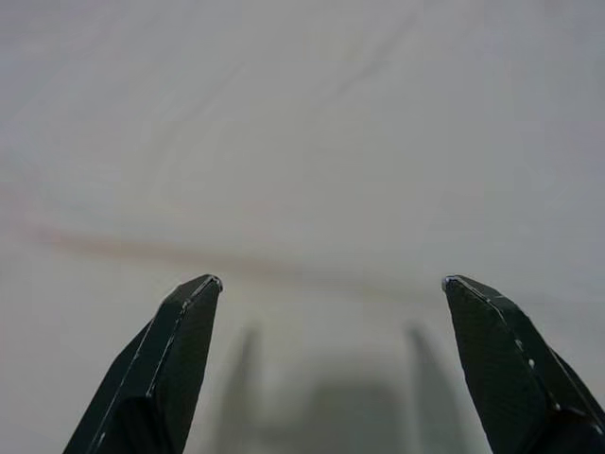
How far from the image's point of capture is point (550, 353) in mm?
71

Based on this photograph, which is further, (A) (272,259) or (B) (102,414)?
(A) (272,259)

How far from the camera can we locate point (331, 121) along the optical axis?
0.234 metres

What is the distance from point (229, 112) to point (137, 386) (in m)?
0.217

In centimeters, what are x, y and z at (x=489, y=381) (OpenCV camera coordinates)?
(3.9, 3.3, 8.2)

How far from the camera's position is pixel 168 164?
0.227 m

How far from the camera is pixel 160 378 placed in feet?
0.222

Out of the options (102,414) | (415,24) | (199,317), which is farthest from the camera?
(415,24)

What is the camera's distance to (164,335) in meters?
0.075

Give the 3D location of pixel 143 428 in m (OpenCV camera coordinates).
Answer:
(-0.029, 0.036, 0.067)

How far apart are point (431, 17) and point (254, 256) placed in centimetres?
25.7

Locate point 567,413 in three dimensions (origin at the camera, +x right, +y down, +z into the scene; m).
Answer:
(0.043, 0.031, 0.062)

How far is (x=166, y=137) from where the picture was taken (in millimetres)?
246

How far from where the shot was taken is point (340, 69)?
27.2cm

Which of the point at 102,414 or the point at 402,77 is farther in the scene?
the point at 402,77

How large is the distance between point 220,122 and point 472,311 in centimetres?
20.3

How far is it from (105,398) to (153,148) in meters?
0.202

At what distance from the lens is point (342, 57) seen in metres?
0.283

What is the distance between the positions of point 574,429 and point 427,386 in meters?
0.072

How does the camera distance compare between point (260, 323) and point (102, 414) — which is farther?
point (260, 323)

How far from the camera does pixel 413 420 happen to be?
0.410 ft

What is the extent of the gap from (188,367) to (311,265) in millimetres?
88

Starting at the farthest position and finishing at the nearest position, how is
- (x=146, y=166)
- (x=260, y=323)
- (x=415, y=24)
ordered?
(x=415, y=24) → (x=146, y=166) → (x=260, y=323)
